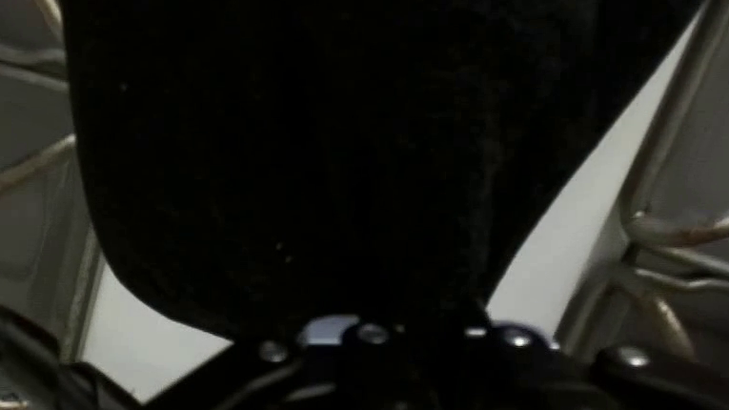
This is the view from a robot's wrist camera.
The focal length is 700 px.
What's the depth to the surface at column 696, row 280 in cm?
27.0 centimetres
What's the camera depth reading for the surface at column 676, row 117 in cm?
25.8 centimetres
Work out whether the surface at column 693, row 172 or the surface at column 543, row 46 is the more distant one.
the surface at column 693, row 172
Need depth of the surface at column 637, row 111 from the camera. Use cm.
25.1 centimetres
